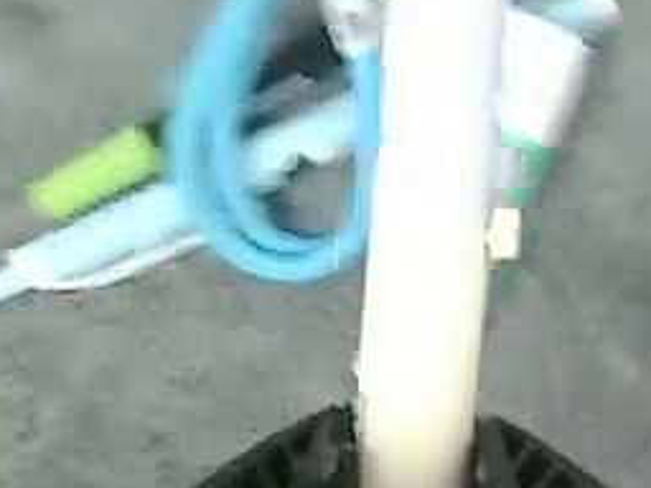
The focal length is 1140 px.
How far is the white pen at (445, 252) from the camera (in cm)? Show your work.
Physical size ≈ 1.4 cm
Edges: (366, 246), (488, 256)
Apparent size = √((488 - 366)² + (256 - 246)²) = 122 px
Distance = focal length · physical size / apparent size = 1140 · 1.4 / 122 = 13.1 cm
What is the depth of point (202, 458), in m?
0.245
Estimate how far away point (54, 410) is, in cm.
24.0
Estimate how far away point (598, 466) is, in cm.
25.7
